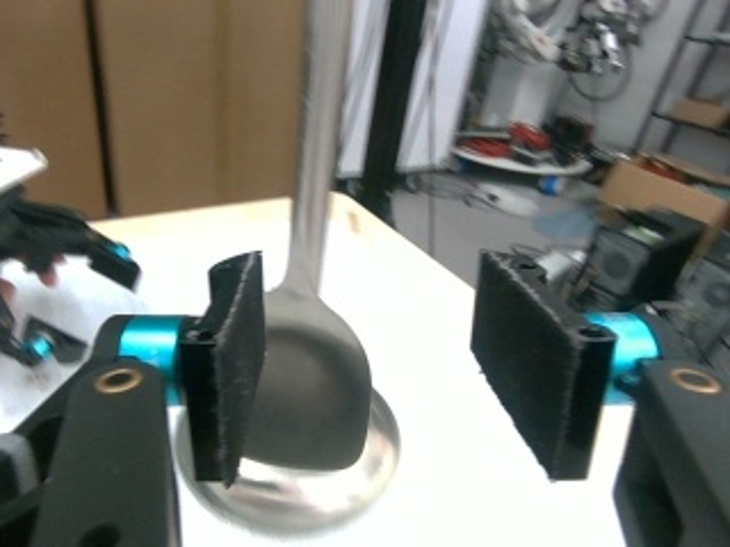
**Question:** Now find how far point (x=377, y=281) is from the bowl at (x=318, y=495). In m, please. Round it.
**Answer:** 0.26 meters

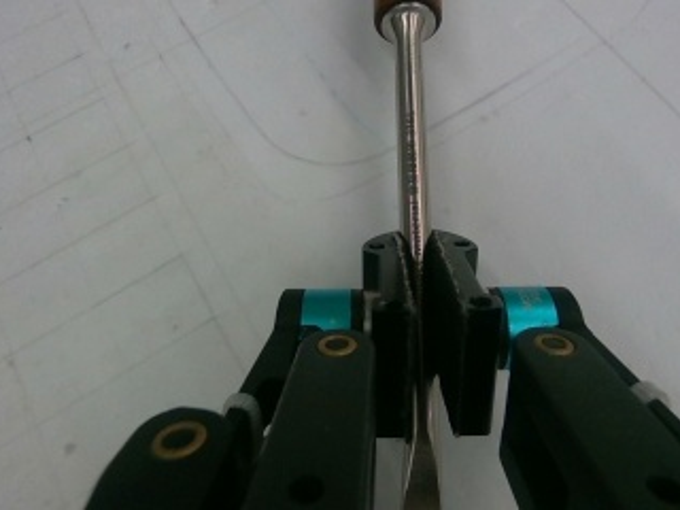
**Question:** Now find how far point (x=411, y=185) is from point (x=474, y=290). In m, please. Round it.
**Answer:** 0.03 meters

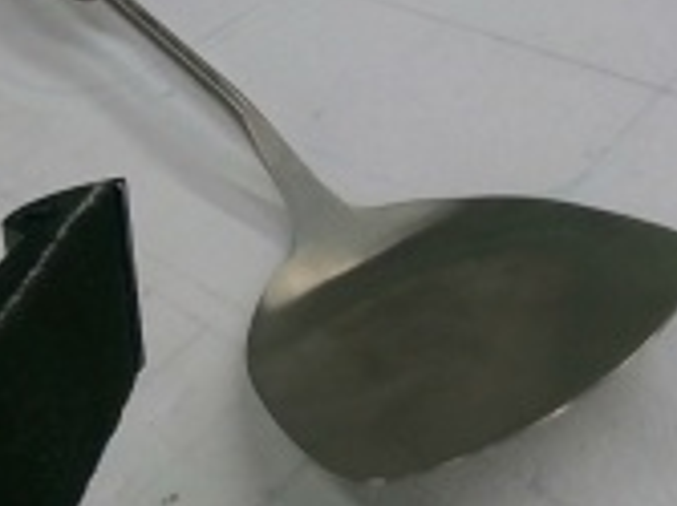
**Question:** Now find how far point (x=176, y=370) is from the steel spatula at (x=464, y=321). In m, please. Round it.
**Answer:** 0.06 meters

